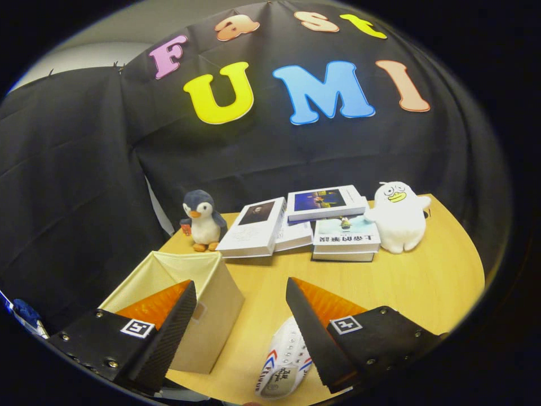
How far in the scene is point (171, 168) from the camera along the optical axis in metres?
0.904

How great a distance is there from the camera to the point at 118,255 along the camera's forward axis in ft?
2.344

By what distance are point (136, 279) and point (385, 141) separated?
0.961 m

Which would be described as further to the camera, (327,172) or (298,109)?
(327,172)

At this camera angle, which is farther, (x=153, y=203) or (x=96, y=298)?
(x=153, y=203)

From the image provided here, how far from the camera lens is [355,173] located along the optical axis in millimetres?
727

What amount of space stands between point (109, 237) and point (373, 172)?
4.360 feet

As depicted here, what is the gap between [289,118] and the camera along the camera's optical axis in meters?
0.678

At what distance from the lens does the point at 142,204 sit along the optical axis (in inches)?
35.37

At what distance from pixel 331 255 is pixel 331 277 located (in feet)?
0.216

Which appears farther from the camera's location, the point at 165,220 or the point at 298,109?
the point at 165,220

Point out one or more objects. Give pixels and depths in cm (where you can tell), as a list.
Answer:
- storage box (214,316): 24.8 cm
- small penguin toy (203,220): 56.1 cm
- white shoe (284,361)
- white duck toy (399,215)

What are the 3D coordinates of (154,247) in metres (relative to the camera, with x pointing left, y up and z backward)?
(0.701, -0.312, -0.943)

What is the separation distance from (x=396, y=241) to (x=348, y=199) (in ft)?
0.719

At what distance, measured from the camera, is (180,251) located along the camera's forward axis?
0.635m

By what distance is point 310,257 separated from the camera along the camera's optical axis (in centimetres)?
47.8

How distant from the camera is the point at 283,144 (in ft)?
2.427

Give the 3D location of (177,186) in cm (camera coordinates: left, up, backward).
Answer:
(52.6, 11.1, -95.4)
